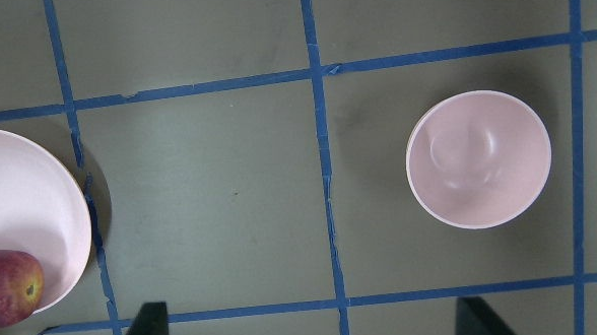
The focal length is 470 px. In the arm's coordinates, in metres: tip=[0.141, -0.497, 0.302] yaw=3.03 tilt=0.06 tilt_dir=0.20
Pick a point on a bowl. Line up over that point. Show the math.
Bowl: at (478, 158)
Where the gripper would land: (306, 162)
Gap right in the picture ≈ 0.160 m
Gap up in the picture ≈ 0.002 m
Picture right, in the arm's axes = (cos(yaw), sin(yaw)) = (cos(3.03), sin(3.03)) = (-0.994, 0.111)
Picture up, in the arm's axes = (-sin(yaw), cos(yaw)) = (-0.111, -0.994)
Move = gap right × picture right + gap up × picture up = 0.160 × (-0.994, 0.111) + 0.002 × (-0.111, -0.994) = (-0.159, 0.016) m
Goal = tip + move = (0.141, -0.497) + (-0.159, 0.016) = (-0.018, -0.481) m
Distance to move = √((-0.159)² + 0.016²) = 0.160 m
Lined up to begin with (within 0.02 m)? 0.160 ≥ 0.02, so no
